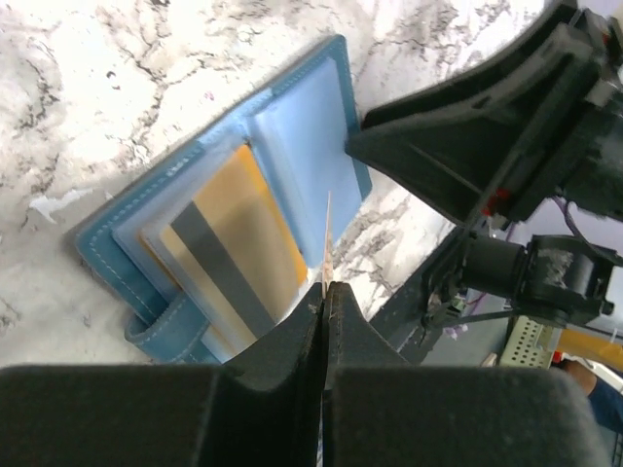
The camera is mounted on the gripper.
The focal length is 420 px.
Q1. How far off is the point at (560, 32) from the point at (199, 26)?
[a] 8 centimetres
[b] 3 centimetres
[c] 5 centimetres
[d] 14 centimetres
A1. [d]

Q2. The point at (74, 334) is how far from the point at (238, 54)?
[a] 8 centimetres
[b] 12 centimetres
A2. [b]

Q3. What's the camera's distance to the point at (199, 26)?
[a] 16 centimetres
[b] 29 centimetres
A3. [a]

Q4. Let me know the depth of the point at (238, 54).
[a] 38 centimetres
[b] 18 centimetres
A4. [b]

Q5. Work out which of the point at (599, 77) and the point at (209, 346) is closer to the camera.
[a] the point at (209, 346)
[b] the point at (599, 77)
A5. [b]

